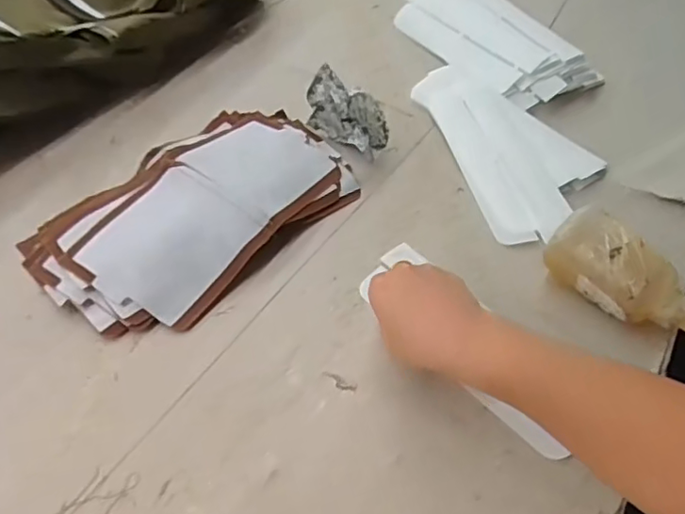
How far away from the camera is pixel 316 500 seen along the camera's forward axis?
374 mm

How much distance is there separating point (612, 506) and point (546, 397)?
0.093 metres

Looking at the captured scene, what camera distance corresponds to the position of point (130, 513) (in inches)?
15.09

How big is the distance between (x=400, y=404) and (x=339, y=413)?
0.148 ft

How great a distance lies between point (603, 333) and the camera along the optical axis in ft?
1.469

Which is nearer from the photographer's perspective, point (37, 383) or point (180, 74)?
point (37, 383)

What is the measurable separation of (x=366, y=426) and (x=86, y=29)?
0.513 meters

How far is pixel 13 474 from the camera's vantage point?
407 mm

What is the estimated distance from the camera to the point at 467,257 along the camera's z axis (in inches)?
20.33

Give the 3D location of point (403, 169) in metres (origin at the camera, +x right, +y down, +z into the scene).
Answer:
(0.064, -0.089, 0.600)

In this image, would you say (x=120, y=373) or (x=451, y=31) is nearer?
(x=120, y=373)

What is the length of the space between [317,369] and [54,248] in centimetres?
25.4

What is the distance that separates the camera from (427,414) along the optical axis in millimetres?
415

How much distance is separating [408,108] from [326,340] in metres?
0.324

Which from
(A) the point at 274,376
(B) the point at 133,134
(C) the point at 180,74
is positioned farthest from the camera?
(C) the point at 180,74

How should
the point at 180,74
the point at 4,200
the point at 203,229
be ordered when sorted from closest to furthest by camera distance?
1. the point at 203,229
2. the point at 4,200
3. the point at 180,74

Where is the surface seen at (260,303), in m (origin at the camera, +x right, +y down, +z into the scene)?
(-0.067, 0.039, 0.490)

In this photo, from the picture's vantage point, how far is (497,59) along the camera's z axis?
27.19 inches

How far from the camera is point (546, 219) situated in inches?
21.00

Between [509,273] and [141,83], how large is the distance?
468 mm

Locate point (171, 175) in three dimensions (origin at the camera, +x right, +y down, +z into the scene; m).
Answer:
(-0.151, -0.072, 0.541)

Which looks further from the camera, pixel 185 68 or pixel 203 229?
pixel 185 68

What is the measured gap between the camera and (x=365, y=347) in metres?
0.455
